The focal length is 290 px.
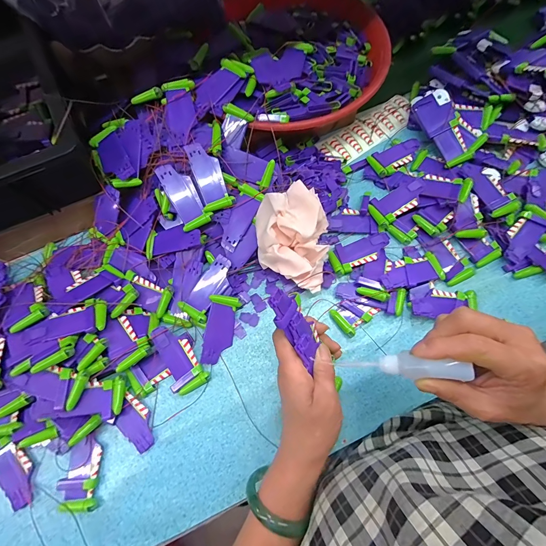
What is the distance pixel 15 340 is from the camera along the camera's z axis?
0.34 m

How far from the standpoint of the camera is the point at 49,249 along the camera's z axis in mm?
427

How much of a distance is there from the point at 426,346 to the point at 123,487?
0.37 m

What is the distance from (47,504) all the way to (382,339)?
0.45 metres

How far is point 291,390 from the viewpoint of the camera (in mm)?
265

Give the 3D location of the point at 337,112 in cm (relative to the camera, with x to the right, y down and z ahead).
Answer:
(8.8, -21.7, 39.0)

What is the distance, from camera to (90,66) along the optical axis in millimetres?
455

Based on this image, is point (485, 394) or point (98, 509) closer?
point (485, 394)

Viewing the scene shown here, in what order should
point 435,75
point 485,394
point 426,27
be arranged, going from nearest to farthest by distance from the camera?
1. point 485,394
2. point 435,75
3. point 426,27

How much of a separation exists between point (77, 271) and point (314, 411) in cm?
36.6

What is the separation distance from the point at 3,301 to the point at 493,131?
0.74m

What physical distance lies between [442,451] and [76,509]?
38.9 cm

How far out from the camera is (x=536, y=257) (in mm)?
395

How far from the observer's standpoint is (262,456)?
1.128 feet

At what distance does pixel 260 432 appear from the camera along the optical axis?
0.35 meters

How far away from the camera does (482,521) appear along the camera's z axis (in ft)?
0.55

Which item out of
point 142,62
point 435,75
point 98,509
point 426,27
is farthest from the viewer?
point 426,27

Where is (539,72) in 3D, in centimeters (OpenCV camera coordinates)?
(39.5, -29.8, 42.8)

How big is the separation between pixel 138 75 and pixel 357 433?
21.88 inches

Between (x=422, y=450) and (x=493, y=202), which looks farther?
(x=493, y=202)

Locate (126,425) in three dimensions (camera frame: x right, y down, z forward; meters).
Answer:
(-0.180, 0.187, 0.354)

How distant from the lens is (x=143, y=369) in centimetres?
37.0

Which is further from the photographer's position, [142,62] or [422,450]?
[142,62]
